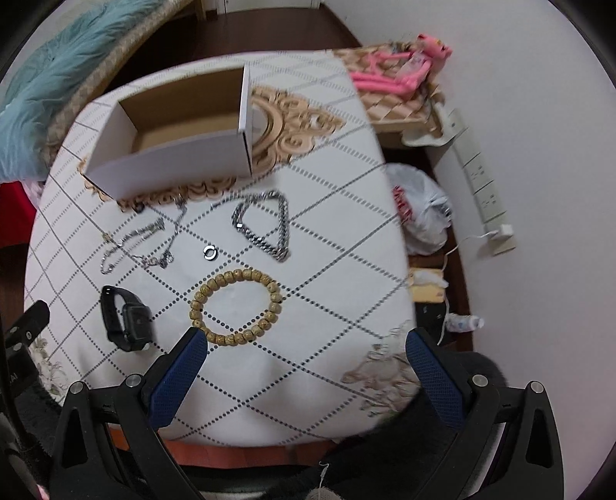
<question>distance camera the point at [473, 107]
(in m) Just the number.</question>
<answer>0.429</answer>
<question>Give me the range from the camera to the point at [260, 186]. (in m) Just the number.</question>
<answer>0.226</answer>
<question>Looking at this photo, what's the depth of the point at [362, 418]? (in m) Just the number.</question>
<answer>0.187</answer>
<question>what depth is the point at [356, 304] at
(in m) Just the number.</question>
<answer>0.210</answer>
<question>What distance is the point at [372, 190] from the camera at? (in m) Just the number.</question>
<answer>0.238</answer>
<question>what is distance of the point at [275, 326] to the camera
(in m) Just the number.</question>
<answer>0.198</answer>
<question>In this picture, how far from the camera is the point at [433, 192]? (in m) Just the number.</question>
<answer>0.572</answer>
